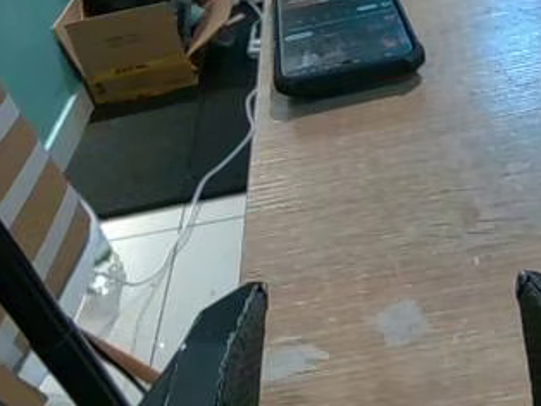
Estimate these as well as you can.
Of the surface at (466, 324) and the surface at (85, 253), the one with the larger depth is the surface at (85, 253).
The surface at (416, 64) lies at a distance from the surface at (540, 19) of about 3.3 in.
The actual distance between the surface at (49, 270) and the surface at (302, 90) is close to 19.3 in.
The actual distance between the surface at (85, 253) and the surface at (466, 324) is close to 25.8 in.
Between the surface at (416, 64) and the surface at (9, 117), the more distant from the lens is the surface at (9, 117).
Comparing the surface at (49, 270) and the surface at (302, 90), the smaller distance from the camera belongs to the surface at (302, 90).
